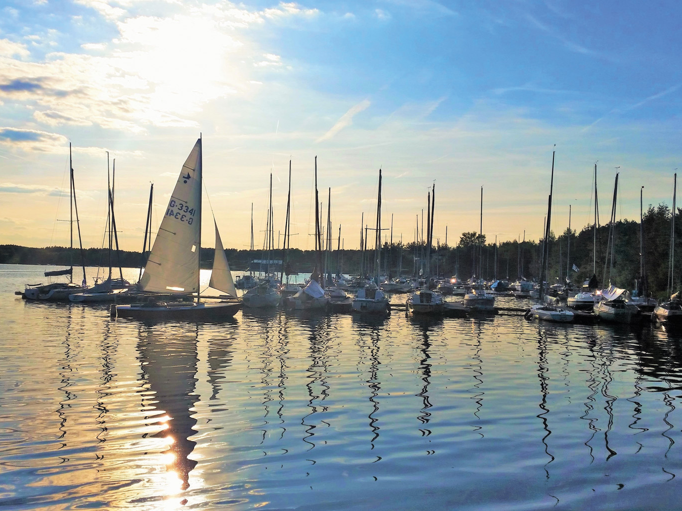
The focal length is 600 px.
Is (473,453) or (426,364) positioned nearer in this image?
(473,453)

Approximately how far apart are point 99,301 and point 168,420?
5212cm

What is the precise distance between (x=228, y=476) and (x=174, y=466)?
4.02 feet

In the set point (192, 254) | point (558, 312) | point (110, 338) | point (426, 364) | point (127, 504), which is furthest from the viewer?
point (558, 312)

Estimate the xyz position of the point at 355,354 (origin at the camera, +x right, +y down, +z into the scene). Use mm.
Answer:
(695, 4877, 29298)

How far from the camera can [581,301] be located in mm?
55920

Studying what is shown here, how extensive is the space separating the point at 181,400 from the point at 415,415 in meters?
6.82

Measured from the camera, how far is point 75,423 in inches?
556

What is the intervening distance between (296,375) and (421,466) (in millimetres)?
11091

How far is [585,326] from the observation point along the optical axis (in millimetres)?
50411

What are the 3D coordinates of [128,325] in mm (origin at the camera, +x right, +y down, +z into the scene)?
(-14888, 4902, 40786)

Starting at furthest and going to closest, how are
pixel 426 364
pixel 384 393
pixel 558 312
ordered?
pixel 558 312 > pixel 426 364 > pixel 384 393

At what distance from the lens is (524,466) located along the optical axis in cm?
1221

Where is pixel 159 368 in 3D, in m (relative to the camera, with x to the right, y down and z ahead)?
(-7.21, 4.49, 23.26)

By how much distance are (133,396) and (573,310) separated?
4748cm

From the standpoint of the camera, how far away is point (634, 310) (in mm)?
51588

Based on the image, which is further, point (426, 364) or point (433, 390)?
point (426, 364)

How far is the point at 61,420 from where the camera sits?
47.1 ft

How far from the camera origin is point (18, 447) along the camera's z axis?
39.5 feet

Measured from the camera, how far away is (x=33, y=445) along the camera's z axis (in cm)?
1225

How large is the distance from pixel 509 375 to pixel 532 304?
1787 inches

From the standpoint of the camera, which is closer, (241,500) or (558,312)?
(241,500)

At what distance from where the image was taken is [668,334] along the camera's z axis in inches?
1791
